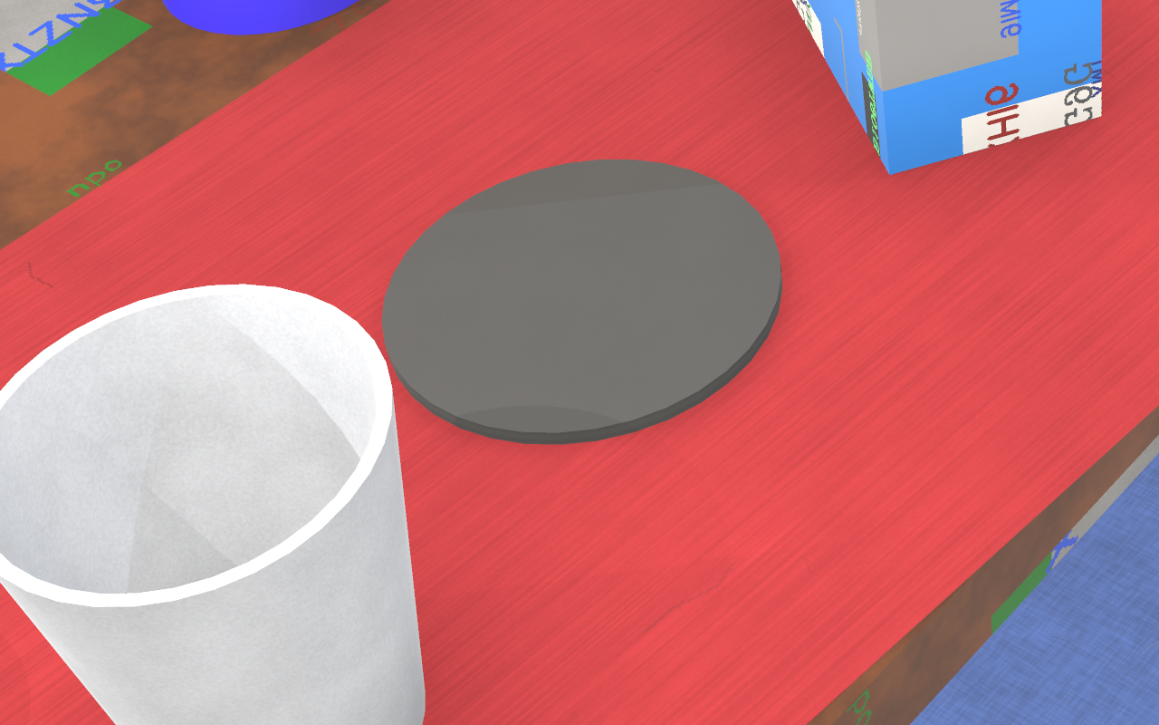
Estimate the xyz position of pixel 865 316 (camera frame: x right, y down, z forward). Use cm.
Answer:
(6.8, -1.1, 52.7)

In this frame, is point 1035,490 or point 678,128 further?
point 678,128

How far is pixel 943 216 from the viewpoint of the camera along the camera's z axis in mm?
548

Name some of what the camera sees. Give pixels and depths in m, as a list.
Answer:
- coaster [582, 302]: 0.541 m

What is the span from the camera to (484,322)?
0.541 m

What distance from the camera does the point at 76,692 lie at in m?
0.482

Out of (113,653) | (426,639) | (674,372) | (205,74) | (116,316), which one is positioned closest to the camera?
(113,653)

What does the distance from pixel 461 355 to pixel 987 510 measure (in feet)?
0.440

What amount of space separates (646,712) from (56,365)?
138 millimetres

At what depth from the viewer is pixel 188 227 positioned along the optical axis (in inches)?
23.40

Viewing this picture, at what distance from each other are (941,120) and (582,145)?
3.85 inches

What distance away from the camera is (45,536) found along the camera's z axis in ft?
1.413

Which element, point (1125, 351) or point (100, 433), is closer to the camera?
point (100, 433)

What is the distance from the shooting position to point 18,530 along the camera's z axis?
1.379ft

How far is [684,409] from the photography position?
513mm

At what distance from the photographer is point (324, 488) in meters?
0.457

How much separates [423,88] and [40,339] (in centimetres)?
13.0

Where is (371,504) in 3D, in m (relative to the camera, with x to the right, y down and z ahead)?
(-0.037, 0.025, 0.397)
